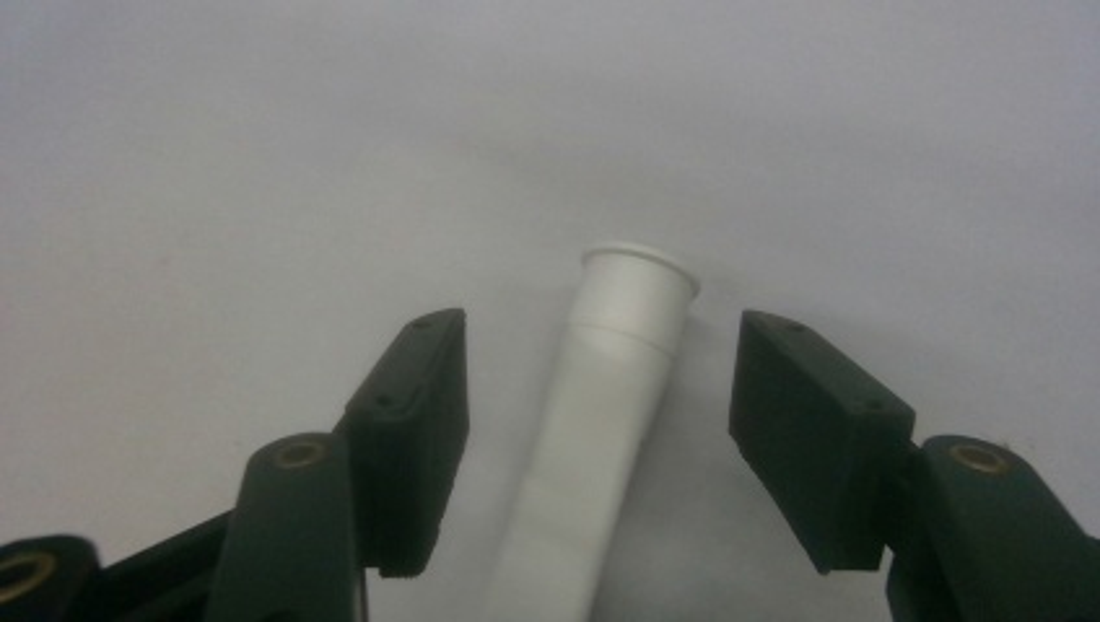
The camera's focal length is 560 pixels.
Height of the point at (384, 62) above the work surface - 0.0 centimetres.
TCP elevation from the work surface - 2.1 centimetres.
